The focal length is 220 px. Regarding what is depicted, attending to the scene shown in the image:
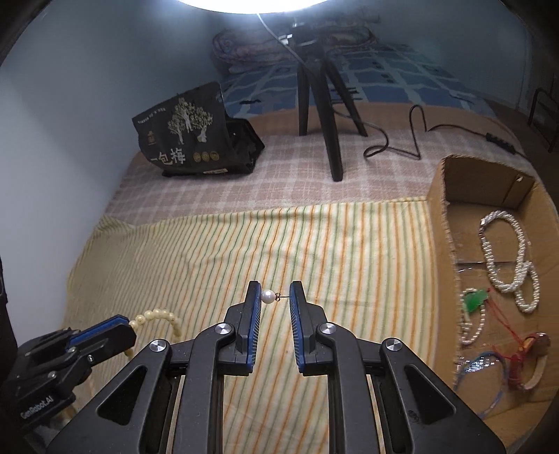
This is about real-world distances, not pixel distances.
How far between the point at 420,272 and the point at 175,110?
1.245ft

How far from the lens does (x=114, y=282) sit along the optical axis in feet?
0.915

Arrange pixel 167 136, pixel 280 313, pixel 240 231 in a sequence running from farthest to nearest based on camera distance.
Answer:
pixel 167 136 > pixel 240 231 > pixel 280 313

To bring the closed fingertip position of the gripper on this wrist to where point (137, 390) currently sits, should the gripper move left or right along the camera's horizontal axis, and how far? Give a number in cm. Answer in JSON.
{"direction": "left", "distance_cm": 4.8}

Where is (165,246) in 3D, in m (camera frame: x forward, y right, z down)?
(0.283, -0.159, 0.021)

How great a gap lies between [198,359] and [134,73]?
0.773 meters

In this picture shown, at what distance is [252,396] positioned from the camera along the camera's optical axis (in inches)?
5.98

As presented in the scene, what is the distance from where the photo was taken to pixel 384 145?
26.6 centimetres

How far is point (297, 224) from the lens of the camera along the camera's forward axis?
0.236 meters

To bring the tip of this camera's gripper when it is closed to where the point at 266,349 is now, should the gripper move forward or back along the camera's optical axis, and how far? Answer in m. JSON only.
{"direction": "forward", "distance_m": 0.045}

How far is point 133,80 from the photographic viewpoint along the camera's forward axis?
1.411 feet

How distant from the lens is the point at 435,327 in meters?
0.135

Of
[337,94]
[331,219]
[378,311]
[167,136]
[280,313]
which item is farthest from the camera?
[337,94]

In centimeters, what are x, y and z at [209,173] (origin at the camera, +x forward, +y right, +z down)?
(33.1, -10.7, -9.7)

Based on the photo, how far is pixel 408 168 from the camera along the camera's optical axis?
0.235m

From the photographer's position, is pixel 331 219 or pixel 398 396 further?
pixel 331 219

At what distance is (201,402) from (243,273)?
181mm

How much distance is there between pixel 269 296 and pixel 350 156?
0.764 feet

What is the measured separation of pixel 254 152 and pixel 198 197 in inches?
4.48

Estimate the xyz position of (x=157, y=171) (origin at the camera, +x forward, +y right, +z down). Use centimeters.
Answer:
(42.6, -26.9, -13.8)

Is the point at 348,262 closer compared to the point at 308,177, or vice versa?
the point at 348,262

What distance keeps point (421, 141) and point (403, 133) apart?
3.3 cm

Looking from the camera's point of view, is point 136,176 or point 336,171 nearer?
point 336,171

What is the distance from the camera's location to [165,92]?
0.572m

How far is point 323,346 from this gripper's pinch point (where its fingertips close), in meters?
0.059

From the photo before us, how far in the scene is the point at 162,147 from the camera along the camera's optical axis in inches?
12.88

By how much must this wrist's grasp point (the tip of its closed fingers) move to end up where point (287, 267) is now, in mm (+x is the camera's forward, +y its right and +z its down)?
(84, 11, -1)
